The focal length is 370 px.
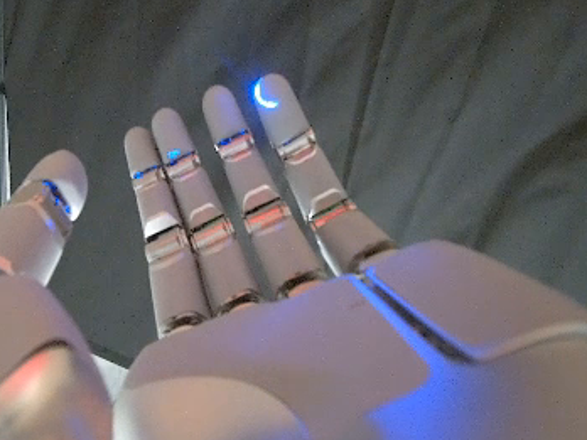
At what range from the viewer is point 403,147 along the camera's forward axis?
0.603 m

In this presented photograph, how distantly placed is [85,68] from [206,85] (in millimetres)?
258

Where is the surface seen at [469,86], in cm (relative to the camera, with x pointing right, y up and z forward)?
(21.6, 16.0, 56.9)

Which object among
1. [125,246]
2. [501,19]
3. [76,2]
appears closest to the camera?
[501,19]

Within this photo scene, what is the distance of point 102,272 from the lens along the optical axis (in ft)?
2.566

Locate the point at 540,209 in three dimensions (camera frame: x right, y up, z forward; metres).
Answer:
(0.311, 0.012, 0.606)

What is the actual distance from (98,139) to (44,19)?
0.233m

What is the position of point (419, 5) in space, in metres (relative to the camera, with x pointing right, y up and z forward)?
(0.151, 0.254, 0.545)

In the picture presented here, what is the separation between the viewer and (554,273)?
0.630m

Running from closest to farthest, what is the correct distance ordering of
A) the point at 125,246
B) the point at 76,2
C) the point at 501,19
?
the point at 501,19, the point at 76,2, the point at 125,246

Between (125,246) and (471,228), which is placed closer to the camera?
(471,228)

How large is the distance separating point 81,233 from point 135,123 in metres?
0.287

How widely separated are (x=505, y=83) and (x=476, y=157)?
0.089 meters

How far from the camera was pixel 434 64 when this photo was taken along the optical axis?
1.854 ft

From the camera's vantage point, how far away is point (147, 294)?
30.51 inches

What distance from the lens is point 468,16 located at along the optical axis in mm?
544

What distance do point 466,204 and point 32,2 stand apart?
2.684 ft

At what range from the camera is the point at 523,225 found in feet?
2.019

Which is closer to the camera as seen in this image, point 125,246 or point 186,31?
point 186,31

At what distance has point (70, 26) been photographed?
623 mm

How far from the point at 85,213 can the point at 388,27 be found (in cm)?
64.7

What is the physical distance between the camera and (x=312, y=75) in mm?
588
